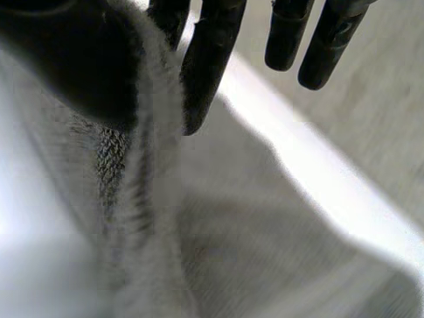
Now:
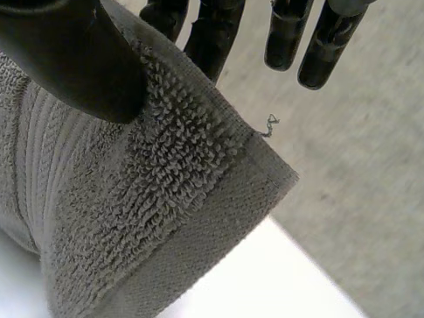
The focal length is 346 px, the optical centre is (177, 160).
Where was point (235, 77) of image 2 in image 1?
[418, 106]
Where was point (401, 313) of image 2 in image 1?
out of view
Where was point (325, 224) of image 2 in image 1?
out of view
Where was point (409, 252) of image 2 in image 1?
out of view
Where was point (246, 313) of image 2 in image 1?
out of view
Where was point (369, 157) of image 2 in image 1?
out of view
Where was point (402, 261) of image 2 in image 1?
out of view
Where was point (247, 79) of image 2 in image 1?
out of view
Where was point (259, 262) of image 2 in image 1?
out of view
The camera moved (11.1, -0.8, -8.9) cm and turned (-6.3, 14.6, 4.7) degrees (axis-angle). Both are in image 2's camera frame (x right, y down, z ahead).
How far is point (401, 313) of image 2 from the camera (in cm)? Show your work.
Same point in image 1: out of view, so can't triangulate
Estimated depth ≈ 62.0 cm
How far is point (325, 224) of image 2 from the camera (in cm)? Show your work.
Same point in image 1: out of view, so can't triangulate
Estimated depth ≈ 66.4 cm
